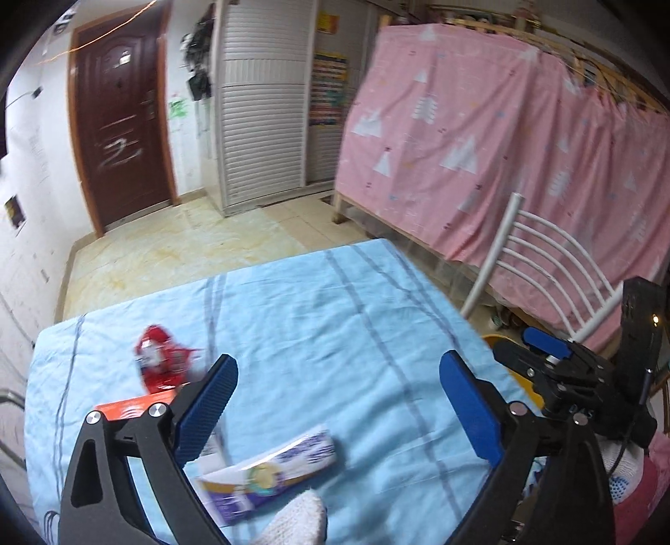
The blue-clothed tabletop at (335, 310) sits 28.1 cm from the camera.
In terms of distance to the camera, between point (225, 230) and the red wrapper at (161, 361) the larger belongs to point (225, 230).
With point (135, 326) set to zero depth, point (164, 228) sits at 147.2 cm.
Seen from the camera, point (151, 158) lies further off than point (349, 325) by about 132.6 cm.
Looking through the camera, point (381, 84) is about 119.3 cm away.
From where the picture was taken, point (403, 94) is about 112.6 cm away.
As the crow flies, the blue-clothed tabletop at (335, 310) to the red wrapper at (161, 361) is 18.6 cm.
